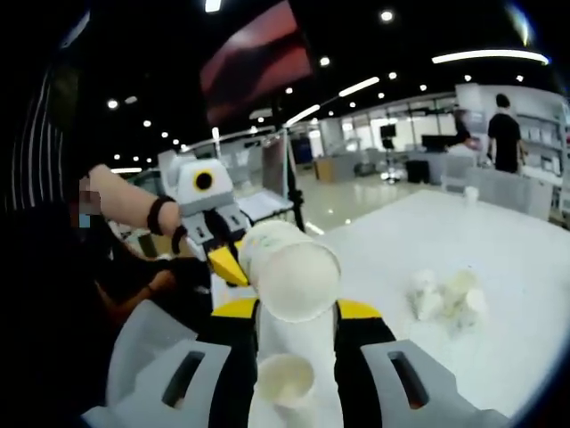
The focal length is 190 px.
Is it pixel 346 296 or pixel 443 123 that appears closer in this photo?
pixel 346 296

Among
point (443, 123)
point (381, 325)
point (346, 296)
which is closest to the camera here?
point (381, 325)

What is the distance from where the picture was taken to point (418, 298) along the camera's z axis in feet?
0.89

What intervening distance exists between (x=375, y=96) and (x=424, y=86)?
161.3 cm

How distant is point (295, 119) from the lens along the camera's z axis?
5185 millimetres

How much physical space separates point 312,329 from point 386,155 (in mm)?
5040

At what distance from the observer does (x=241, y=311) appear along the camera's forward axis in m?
0.09

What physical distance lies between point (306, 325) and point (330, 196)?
3.97m

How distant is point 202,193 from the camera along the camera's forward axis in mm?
216

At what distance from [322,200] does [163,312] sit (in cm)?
395.3

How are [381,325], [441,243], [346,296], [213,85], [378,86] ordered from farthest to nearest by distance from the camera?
[378,86] → [213,85] → [441,243] → [346,296] → [381,325]

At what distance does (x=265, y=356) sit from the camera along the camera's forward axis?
273 mm

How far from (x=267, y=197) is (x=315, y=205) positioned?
121.64 inches

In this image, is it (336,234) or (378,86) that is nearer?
(336,234)

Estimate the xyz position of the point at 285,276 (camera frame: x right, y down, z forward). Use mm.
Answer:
(-5, 34, 103)

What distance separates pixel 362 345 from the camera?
0.06 meters

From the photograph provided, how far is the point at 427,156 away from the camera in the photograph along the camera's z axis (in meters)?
3.26

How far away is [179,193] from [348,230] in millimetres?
610

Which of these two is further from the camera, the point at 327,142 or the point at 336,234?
the point at 327,142

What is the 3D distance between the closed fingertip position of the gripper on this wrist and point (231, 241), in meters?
0.11

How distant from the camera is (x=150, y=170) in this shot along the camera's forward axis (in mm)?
4446

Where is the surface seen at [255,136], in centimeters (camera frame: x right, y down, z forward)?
(-119.0, -238.6, 519.9)

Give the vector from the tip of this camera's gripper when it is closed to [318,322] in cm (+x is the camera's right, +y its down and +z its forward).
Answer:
(3.5, 15.6, 20.8)

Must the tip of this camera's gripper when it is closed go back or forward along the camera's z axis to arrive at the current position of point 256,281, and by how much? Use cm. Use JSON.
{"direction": "back", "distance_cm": 2.0}

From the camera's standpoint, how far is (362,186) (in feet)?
14.53

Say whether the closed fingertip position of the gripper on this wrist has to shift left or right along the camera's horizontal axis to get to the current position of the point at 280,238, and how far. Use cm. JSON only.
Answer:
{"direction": "left", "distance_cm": 2.1}

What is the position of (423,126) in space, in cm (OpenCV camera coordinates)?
(353.0, -249.8, 387.6)
